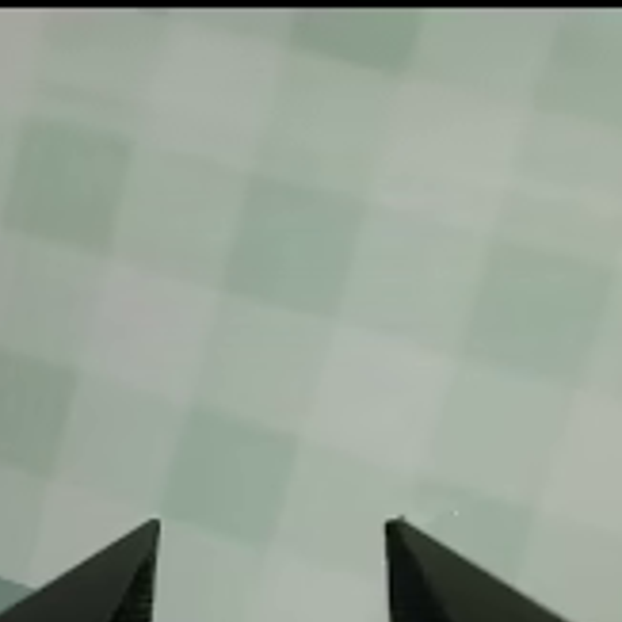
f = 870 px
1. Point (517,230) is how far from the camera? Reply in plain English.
Maybe 28.2 centimetres.
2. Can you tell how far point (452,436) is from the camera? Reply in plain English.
The depth is 28.5 centimetres.
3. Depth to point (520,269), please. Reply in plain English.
I'd estimate 28.2 centimetres.
